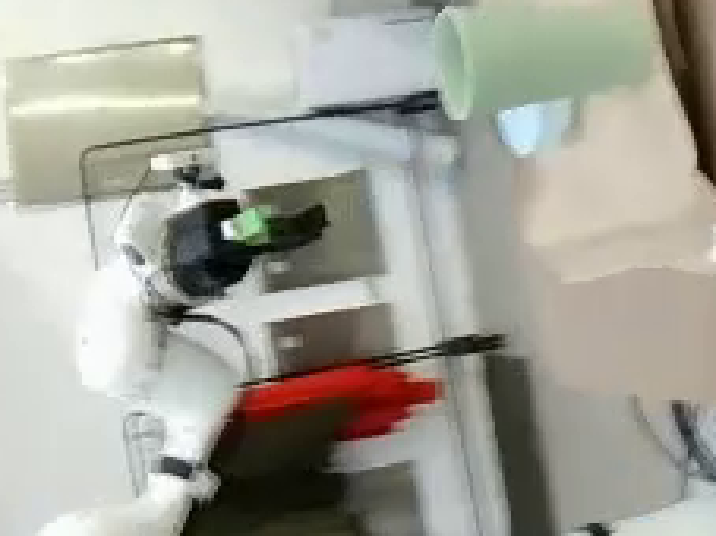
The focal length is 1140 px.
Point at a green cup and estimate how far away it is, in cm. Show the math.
Location: (499, 55)
Edges: (543, 9), (545, 100)
Size in the image = √((545 − 543)² + (100 − 9)²) = 91 px
Actual size ≈ 7.0 cm
Distance = focal length × actual size ÷ size in the image = 1140 × 7.0 ÷ 91 = 87.7 cm
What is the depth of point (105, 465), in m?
4.288
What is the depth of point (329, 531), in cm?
416.9
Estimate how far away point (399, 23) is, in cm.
454.5
